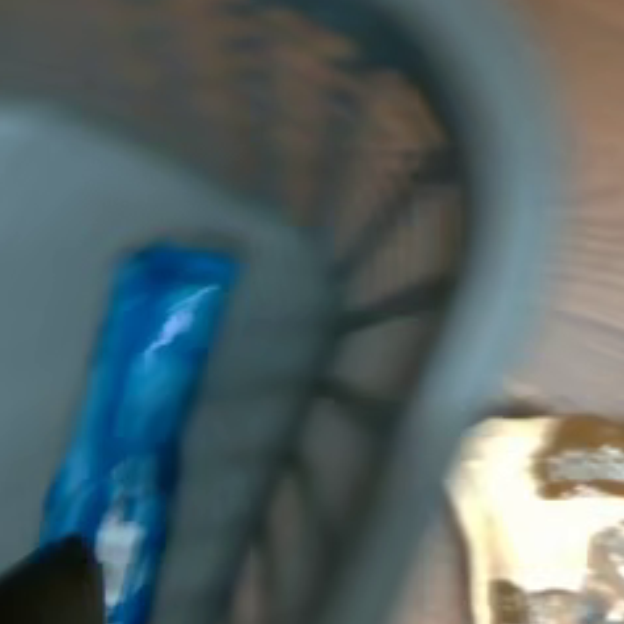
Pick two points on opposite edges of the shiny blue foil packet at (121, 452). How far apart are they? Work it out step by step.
Real size ≈ 4.9 cm
Edge pixels: (72, 440), (177, 467)
Size in pixels = sqrt((177 - 72)^2 + (467 - 440)^2) = 108 px
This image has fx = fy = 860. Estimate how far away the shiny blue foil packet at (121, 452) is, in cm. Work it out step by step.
Distance from the camera = focal length * real size / size in pixels = 860 * 4.9 / 108 = 39.0 cm
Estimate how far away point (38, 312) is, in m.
0.426
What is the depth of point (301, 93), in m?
0.275
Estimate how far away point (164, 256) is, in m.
0.420
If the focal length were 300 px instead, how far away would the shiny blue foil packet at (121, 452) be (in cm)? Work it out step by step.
Distance from the camera = focal length * real size / size in pixels = 300 * 4.9 / 108 = 13.6 cm
